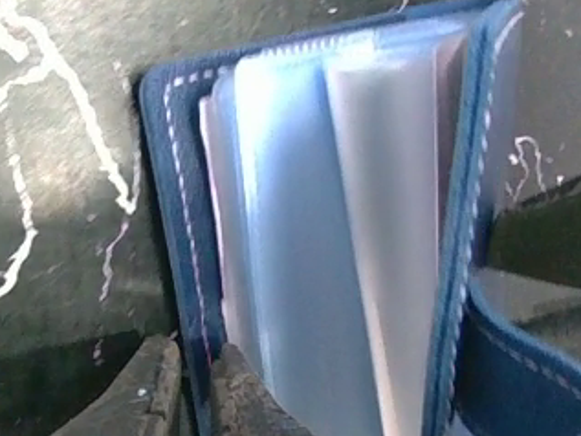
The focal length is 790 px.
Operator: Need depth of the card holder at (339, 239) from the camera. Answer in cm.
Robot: Depth: 15.0 centimeters.
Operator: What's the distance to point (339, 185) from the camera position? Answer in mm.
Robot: About 147 millimeters.
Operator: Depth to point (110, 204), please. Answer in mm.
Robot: I'd estimate 137 millimeters.
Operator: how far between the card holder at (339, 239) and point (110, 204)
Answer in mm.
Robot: About 43 millimeters, straight-line.
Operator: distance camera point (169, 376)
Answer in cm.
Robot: Approximately 13.0 centimeters.
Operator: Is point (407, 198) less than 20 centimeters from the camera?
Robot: Yes
